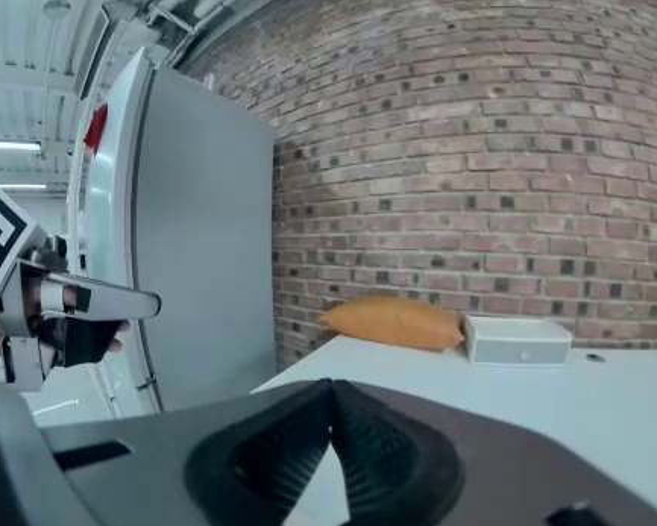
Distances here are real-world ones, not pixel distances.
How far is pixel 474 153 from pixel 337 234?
0.52m

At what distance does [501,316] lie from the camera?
22.60 inches

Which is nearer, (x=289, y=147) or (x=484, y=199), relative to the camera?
(x=484, y=199)

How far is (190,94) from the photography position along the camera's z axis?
513 millimetres

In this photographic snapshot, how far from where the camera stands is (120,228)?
0.41 metres

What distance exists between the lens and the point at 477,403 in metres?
0.34

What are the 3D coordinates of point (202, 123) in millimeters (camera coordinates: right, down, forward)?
(-369, -409, 569)

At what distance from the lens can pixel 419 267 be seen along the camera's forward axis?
0.69m

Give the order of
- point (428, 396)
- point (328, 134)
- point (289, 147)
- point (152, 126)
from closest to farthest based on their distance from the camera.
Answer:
point (428, 396)
point (152, 126)
point (328, 134)
point (289, 147)

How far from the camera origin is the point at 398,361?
1.701ft

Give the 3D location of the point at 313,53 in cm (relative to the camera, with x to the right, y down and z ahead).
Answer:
(-7.2, -92.8, 81.4)

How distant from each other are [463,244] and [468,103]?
1.473 feet

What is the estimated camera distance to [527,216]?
523mm

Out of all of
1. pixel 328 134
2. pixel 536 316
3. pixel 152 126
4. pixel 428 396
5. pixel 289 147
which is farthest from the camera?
pixel 289 147

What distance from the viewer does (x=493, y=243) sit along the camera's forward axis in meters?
0.58

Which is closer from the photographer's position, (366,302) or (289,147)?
(366,302)

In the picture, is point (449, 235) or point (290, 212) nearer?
point (449, 235)

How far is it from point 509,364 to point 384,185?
0.62m

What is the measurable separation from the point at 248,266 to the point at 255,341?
0.29 metres

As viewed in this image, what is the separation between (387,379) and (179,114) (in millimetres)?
839

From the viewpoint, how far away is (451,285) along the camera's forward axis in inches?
25.32

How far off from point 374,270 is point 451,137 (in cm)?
49.6

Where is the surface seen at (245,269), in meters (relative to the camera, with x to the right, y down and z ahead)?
(-0.289, 0.021, 0.772)
